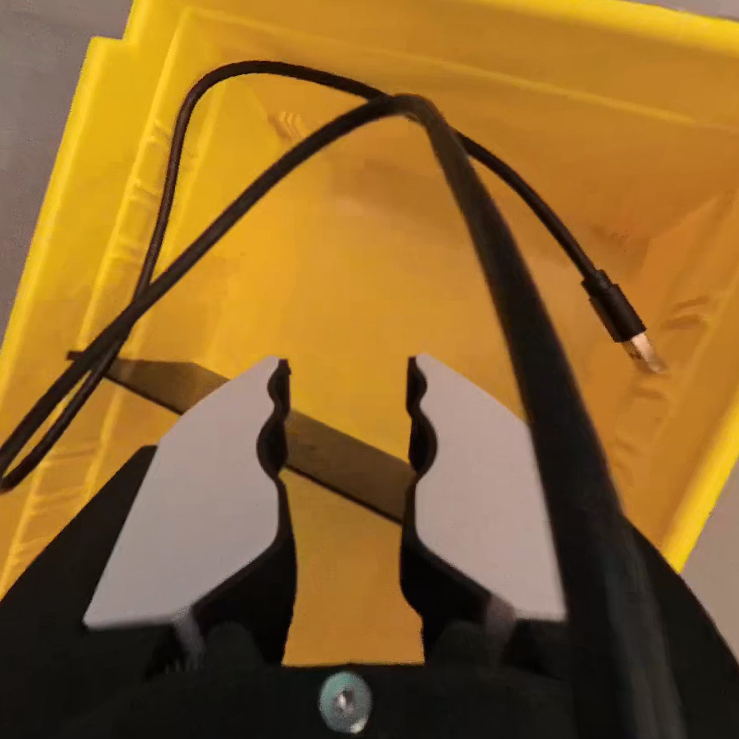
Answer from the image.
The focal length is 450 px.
Estimate how far from the lens pixel (706, 685) is.
2.2 in
Taking depth into account, what's the distance between pixel (686, 270) and pixel (450, 392)?
3.9 in
Guess how far pixel (312, 457) is from the lens.
6.9 in
